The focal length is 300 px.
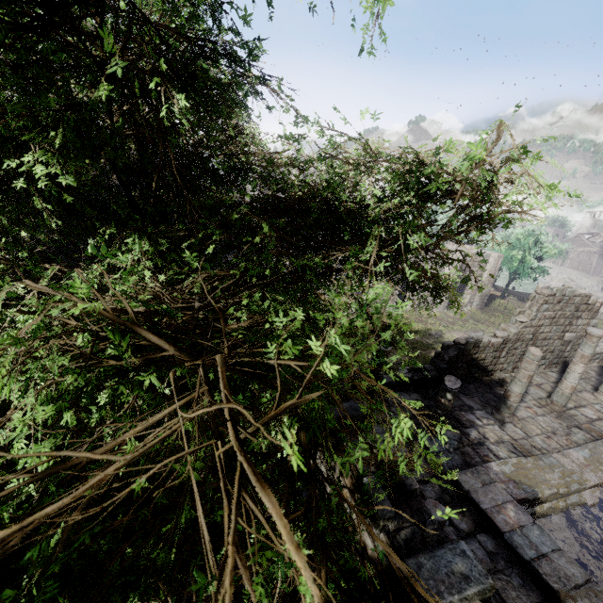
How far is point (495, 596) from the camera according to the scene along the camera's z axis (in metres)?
6.96

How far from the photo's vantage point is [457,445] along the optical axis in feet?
36.6

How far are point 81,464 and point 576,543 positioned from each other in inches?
519

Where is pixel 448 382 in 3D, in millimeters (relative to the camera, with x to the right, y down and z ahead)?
(5410, 2975, 11133)

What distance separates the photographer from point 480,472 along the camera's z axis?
32.1ft

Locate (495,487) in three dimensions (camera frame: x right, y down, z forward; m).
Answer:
(5.98, 5.75, 9.31)

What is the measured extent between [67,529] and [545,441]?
16.0 m

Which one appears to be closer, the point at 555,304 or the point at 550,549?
the point at 550,549

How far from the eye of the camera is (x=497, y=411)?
1278 cm

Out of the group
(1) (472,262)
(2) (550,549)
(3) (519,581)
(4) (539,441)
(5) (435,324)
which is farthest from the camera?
(1) (472,262)

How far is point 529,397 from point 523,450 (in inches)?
165

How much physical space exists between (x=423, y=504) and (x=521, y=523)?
704 cm

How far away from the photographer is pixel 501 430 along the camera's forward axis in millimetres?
12242

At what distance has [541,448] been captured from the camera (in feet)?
38.2

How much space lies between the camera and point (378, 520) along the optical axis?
375 cm

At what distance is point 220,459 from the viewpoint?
86 centimetres

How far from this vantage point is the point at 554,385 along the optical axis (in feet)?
51.1

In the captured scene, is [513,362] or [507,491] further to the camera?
[513,362]

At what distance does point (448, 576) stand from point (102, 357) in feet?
12.9

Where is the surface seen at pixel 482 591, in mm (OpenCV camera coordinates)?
(1823, 2913, 3031)

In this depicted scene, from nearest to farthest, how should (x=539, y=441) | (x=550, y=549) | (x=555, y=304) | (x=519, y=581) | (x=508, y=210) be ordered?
(x=508, y=210) < (x=519, y=581) < (x=550, y=549) < (x=539, y=441) < (x=555, y=304)

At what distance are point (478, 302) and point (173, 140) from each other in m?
33.4

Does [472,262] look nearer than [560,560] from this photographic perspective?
No
